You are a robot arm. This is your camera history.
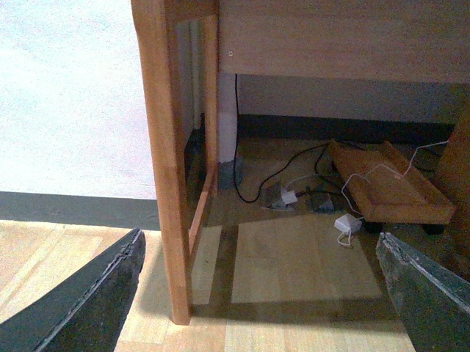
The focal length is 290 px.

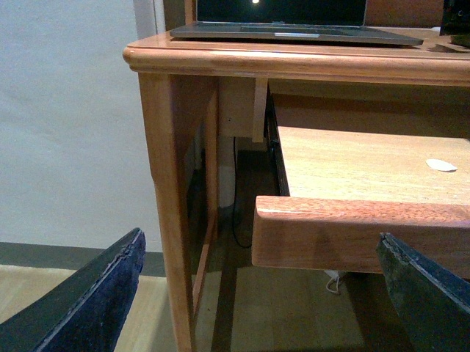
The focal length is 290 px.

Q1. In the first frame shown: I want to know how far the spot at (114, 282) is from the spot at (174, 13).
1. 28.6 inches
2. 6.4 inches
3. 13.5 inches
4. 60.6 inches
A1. 3

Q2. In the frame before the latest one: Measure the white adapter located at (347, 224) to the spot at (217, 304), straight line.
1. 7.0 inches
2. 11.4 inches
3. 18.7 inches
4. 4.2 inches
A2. 3

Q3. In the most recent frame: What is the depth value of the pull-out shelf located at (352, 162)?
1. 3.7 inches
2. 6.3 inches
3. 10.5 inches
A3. 3

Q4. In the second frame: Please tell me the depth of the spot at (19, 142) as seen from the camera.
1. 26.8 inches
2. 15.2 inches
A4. 1

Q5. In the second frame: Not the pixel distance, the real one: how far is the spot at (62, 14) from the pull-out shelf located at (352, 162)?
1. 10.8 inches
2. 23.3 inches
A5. 2

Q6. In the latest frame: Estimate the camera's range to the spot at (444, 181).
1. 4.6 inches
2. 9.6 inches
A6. 2

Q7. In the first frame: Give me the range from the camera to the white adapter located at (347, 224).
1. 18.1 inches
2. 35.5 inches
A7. 2

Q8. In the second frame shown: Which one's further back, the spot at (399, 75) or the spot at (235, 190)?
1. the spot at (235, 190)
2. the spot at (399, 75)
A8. 1

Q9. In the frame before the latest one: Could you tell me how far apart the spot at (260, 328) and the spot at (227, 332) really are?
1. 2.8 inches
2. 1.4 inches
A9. 1

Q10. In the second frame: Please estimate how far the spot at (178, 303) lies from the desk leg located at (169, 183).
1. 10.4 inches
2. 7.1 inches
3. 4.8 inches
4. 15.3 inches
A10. 1

